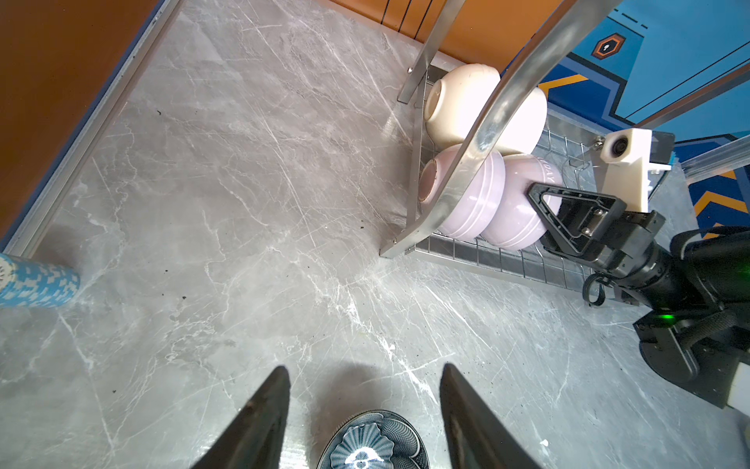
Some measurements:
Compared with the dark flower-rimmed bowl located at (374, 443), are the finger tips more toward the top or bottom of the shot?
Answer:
top
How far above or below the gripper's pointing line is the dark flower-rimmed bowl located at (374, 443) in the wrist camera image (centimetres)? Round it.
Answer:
23 centimeters down
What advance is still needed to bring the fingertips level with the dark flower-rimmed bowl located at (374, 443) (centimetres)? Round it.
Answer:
~10 centimeters
